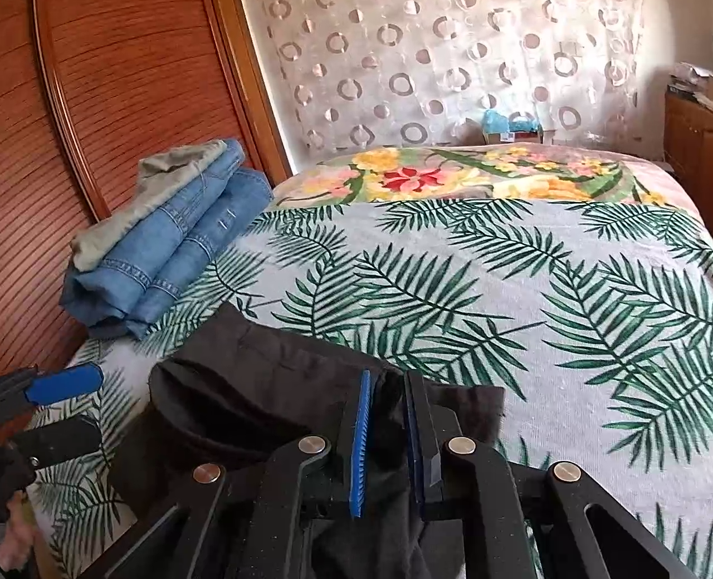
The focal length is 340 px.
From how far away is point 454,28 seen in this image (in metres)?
1.407

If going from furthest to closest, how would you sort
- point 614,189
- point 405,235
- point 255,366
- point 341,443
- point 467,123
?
point 467,123 > point 614,189 > point 405,235 > point 255,366 > point 341,443

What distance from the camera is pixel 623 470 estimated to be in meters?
0.114

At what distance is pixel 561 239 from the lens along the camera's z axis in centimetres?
25.6

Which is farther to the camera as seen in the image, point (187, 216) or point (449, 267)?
point (187, 216)

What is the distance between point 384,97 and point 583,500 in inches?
82.38

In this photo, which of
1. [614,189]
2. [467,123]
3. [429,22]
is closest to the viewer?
[614,189]

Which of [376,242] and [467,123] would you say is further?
[467,123]

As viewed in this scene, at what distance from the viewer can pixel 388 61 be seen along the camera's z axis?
1.649 meters

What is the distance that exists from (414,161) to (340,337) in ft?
3.704

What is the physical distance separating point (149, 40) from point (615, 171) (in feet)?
5.002

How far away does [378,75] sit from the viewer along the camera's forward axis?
172.7 centimetres

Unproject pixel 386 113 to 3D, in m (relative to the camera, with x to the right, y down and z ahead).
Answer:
(0.160, -1.020, 1.864)

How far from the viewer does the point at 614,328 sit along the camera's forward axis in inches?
6.91

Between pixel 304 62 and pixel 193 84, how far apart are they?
1.159 meters

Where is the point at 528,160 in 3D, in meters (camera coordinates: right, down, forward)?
(0.584, -0.454, 1.057)

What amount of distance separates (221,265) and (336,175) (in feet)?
3.110

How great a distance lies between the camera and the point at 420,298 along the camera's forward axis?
0.812ft

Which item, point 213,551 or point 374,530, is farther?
point 374,530

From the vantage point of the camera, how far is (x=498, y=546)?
0.045 metres

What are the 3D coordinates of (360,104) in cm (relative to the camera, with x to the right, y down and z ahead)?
(0.5, -108.9, 188.4)

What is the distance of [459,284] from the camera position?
0.247 metres

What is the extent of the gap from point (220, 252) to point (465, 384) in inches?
12.85
